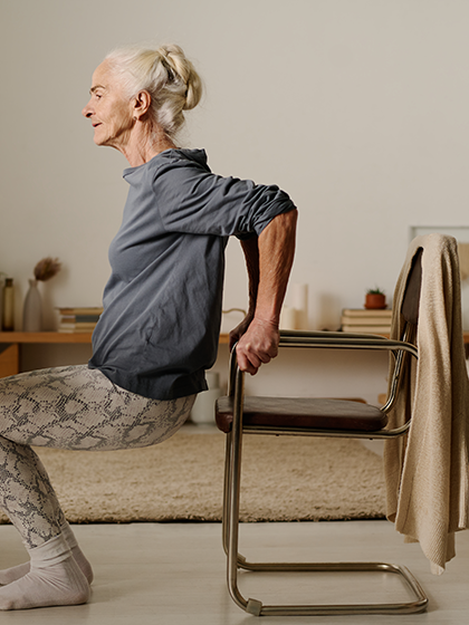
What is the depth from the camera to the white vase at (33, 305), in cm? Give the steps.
Edges: (33, 279), (31, 332)
Real size parallel to the image plane: about 30.3 cm
Size in the image = sqrt((33 - 31)^2 + (332 - 279)^2) = 53 px
Focal length: about 810 px
Distance = focal length * real size / size in the image = 810 * 30.3 / 53 = 463.1 cm
